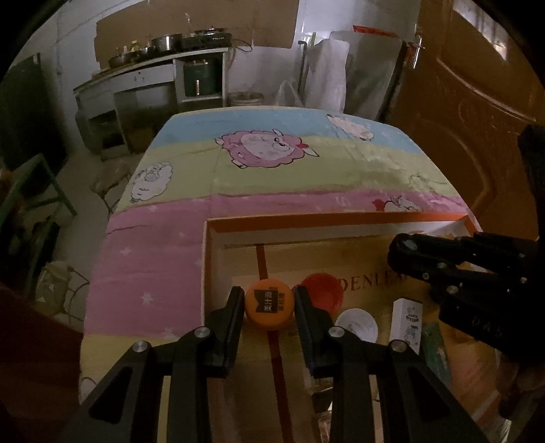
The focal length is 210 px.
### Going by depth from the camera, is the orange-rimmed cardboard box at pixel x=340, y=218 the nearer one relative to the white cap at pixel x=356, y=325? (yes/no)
No.

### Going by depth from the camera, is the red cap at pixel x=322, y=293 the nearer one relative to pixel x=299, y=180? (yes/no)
Yes.

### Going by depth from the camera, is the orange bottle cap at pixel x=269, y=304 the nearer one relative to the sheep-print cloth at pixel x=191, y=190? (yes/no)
Yes.

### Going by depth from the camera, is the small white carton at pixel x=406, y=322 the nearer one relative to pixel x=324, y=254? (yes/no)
Yes.

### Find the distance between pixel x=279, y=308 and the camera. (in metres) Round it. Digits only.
0.11

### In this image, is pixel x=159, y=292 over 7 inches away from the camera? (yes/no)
No.

